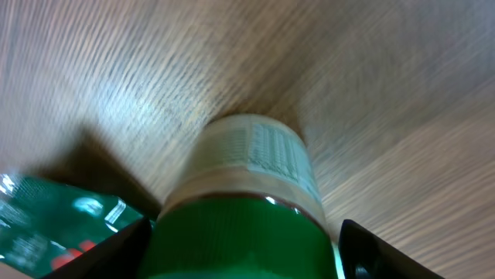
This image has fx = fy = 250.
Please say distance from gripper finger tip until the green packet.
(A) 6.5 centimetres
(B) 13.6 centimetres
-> B
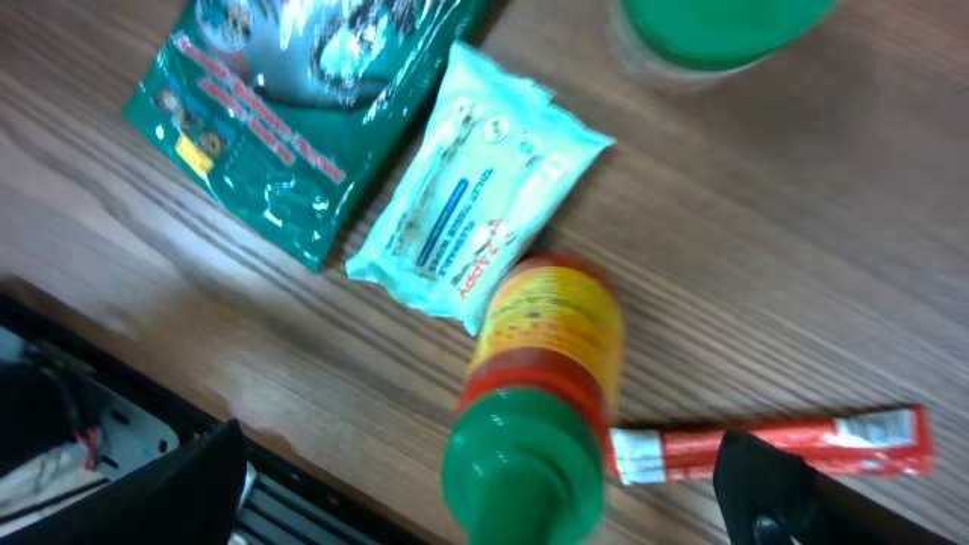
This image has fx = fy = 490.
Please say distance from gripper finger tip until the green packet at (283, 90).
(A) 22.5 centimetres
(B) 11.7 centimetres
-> A
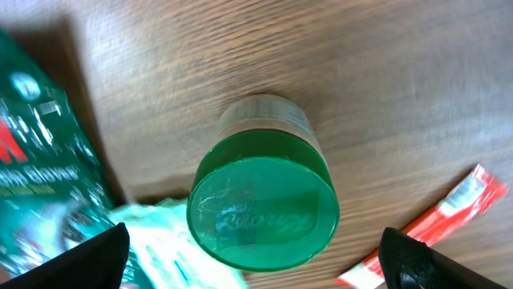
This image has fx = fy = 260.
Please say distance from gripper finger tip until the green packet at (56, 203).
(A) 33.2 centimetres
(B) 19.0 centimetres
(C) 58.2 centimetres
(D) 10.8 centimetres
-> B
